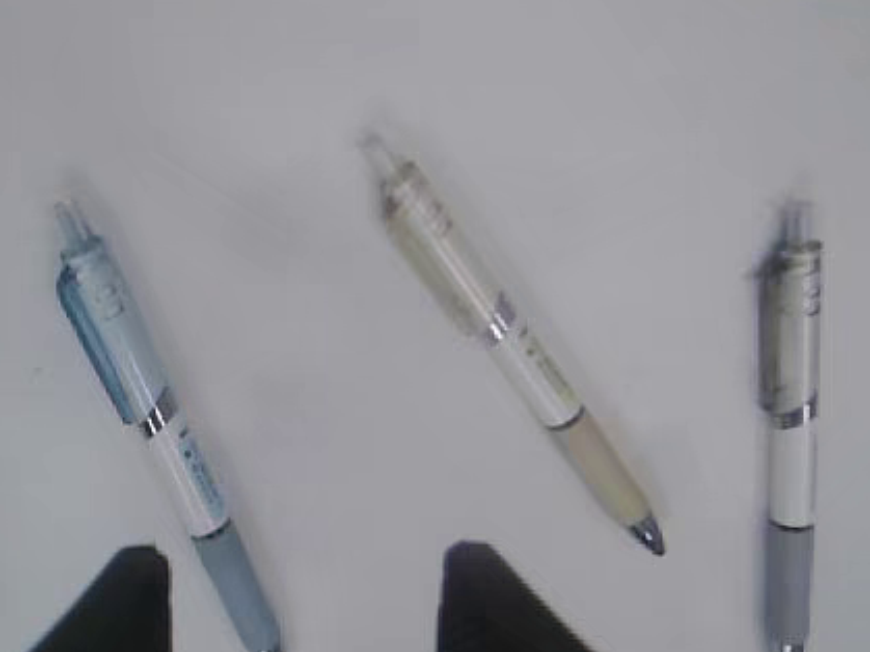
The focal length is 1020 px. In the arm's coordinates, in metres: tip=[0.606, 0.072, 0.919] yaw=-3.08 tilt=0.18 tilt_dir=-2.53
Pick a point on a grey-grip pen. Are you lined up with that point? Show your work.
Grey-grip pen: at (94, 295)
Spot straight below the gripper: (213, 314)
Error right in the picture ≈ -0.030 m
Error up in the picture ≈ 0.007 m
Picture right, in the arm's axes = (cos(yaw), sin(yaw)) = (cos(-3.08), sin(-3.08)) = (-0.998, -0.062)
Picture up, in the arm's axes = (-sin(yaw), cos(yaw)) = (0.062, -0.998)
Move = error right · picture right + error up · picture up = -0.030 · (-0.998, -0.062) + 0.007 · (0.062, -0.998) = (0.030, -0.005) m
New position = tip + move = (0.606, 0.072) + (0.030, -0.005) = (0.636, 0.067) m
Distance to move = √(0.030² + (-0.005)²) = 0.030 m
Lined up (within 0.02 m)? 0.030 ≥ 0.02, so no
